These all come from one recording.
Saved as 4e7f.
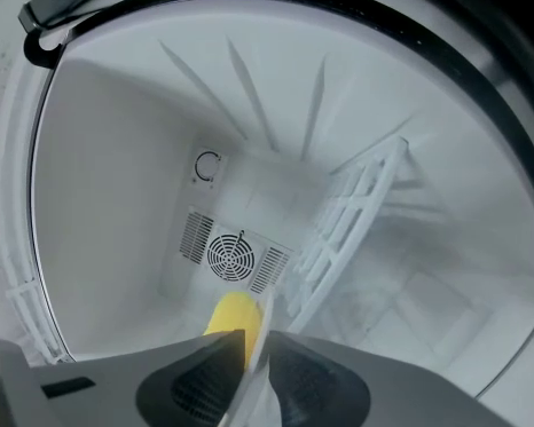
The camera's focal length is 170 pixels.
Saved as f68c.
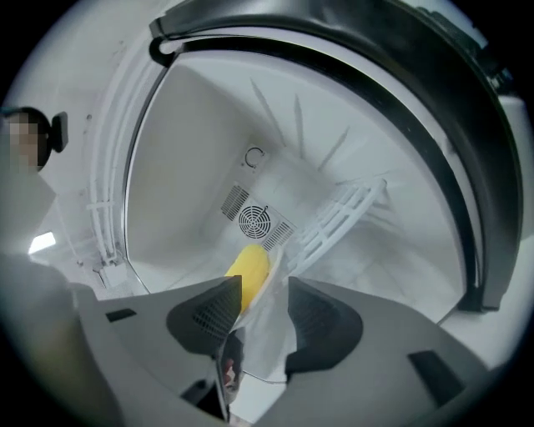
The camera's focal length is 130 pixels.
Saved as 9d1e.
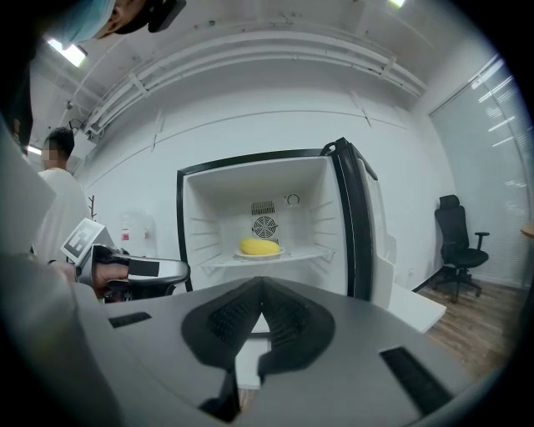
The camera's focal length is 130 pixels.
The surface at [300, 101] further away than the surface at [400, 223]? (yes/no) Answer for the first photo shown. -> No
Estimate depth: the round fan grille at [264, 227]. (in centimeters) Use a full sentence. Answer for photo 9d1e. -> The distance from the camera to the round fan grille at [264, 227] comes out to 45.9cm.
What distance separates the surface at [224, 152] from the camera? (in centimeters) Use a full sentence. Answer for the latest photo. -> The range from the camera to the surface at [224, 152] is 100.8cm.
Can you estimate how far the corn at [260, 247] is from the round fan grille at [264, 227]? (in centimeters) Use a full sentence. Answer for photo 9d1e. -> The distance from the round fan grille at [264, 227] to the corn at [260, 247] is 14.6cm.
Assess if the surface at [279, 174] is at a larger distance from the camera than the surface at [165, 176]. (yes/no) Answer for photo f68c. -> Yes
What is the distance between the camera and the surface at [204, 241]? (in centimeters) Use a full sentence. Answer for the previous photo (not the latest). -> The estimated depth of the surface at [204, 241] from the camera is 35.7cm.
